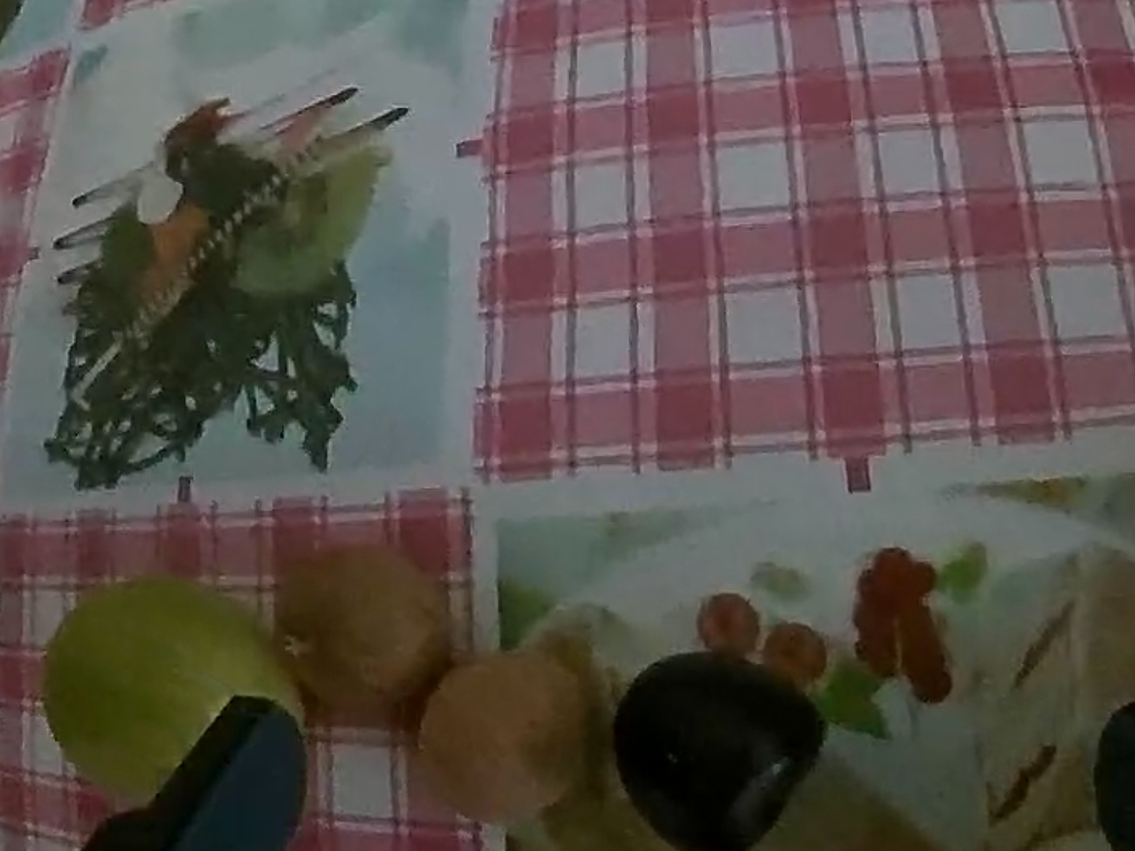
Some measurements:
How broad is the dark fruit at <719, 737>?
approx. 0.025 meters
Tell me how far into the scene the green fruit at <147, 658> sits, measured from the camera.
approx. 0.127 meters
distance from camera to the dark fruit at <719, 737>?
approx. 0.121 meters
